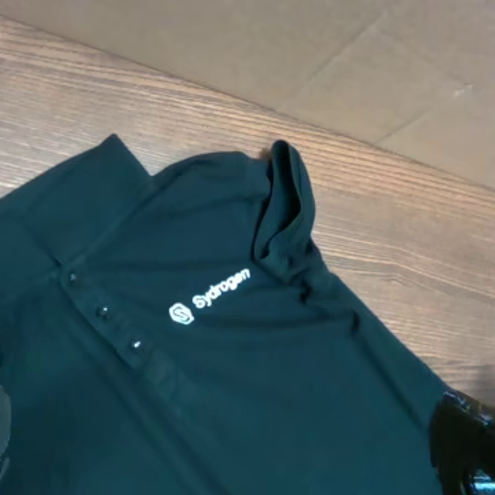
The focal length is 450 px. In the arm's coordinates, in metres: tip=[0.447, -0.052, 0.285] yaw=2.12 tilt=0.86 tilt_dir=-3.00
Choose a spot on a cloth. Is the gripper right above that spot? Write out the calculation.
Cloth: at (204, 373)
Where the gripper would land: (64, 396)
Offset right in the image ≈ 0.118 m
Offset up in the image ≈ 0.020 m
Image right, in the arm's axes = (cos(yaw), sin(yaw)) = (cos(2.12), sin(2.12)) = (-0.522, 0.853)
Image up, in the arm's axes = (-sin(yaw), cos(yaw)) = (-0.853, -0.522)
Move = offset right × image right + offset up × image up = 0.118 × (-0.522, 0.853) + 0.020 × (-0.853, -0.522) = (-0.079, 0.090) m
New position = tip + move = (0.447, -0.052) + (-0.079, 0.090) = (0.368, 0.038) m
Length of the move = √((-0.079)² + 0.090²) = 0.120 m
Lined up (within 0.02 m)? 0.120 ≥ 0.02, so no
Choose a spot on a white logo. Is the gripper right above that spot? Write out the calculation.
White logo: at (180, 311)
Where the gripper would land: (64, 396)
Offset right in the image ≈ 0.092 m
Offset up in the image ≈ 0.074 m
Image right, in the arm's axes = (cos(yaw), sin(yaw)) = (cos(2.12), sin(2.12)) = (-0.522, 0.853)
Image up, in the arm's axes = (-sin(yaw), cos(yaw)) = (-0.853, -0.522)
Move = offset right × image right + offset up × image up = 0.092 × (-0.522, 0.853) + 0.074 × (-0.853, -0.522) = (-0.111, 0.040) m
New position = tip + move = (0.447, -0.052) + (-0.111, 0.040) = (0.336, -0.012) m
Length of the move = √((-0.111)² + 0.040²) = 0.118 m
Lined up (within 0.02 m)? 0.118 ≥ 0.02, so no
